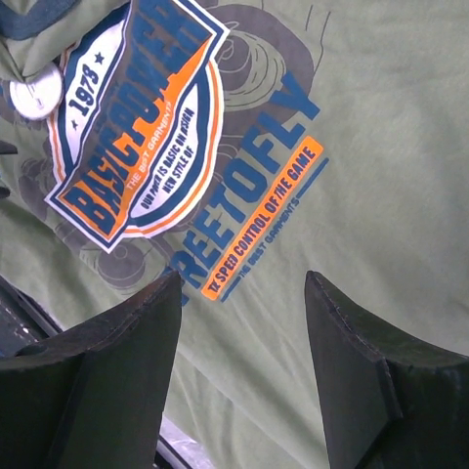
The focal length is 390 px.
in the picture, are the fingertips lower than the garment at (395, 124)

Yes.

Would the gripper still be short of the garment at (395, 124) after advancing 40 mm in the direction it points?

Yes.

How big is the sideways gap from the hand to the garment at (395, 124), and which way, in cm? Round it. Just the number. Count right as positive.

8

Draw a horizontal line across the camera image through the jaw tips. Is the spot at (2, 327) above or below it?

Below.

